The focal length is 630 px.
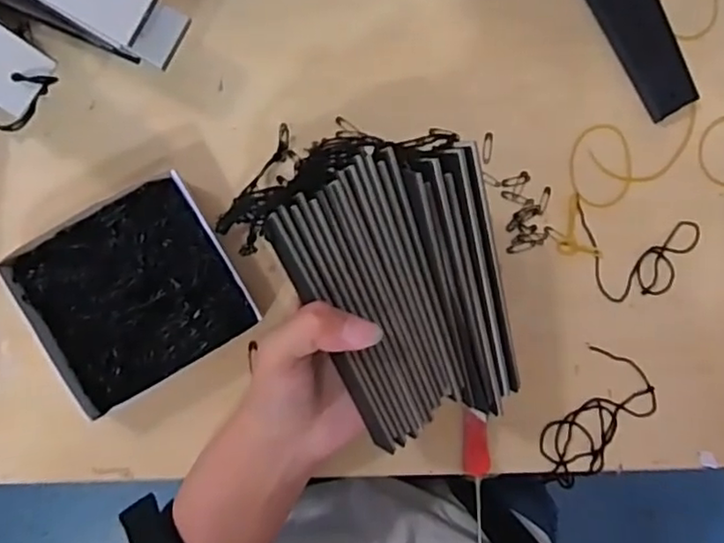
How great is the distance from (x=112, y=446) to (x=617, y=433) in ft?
0.988

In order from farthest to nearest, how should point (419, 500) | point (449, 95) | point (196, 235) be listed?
1. point (419, 500)
2. point (449, 95)
3. point (196, 235)

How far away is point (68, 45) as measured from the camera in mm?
362

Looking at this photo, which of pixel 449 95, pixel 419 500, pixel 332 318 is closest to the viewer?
pixel 332 318

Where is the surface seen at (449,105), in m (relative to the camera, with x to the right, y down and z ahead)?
(0.054, -0.102, 0.387)

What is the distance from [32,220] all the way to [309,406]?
0.187 metres

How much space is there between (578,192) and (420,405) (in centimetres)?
17.9

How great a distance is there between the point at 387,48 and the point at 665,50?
7.05 inches

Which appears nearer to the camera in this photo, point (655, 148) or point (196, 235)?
point (196, 235)

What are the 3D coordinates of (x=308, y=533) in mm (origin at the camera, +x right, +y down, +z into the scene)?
(-39, 193, 467)

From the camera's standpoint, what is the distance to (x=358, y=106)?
38.2 cm

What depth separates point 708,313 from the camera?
405mm

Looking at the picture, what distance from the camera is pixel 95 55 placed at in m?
0.365

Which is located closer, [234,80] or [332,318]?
[332,318]

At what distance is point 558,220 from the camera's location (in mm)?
393

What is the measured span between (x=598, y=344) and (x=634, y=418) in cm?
5.2

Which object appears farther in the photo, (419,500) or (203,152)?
(419,500)

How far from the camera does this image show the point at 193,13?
371mm

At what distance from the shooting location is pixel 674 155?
15.99 inches

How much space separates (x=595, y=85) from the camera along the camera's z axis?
1.306 feet

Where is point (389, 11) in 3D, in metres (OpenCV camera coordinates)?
(0.017, -0.158, 0.385)

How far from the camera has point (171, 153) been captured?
36.9 cm

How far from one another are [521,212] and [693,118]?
0.436 ft
